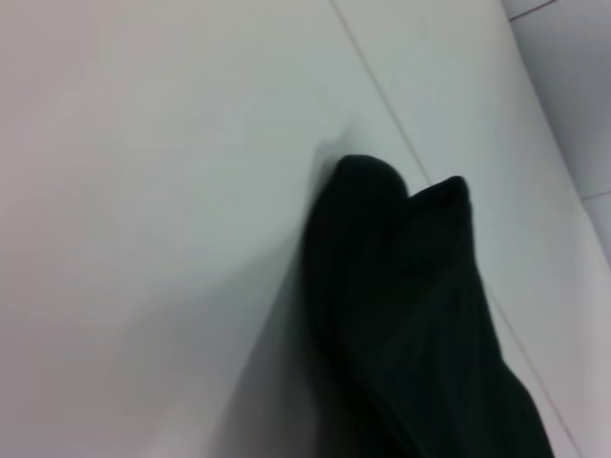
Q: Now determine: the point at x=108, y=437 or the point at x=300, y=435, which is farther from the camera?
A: the point at x=300, y=435
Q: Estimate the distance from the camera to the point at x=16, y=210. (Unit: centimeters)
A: approx. 16 cm
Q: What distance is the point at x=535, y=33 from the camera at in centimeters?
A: approx. 88 cm
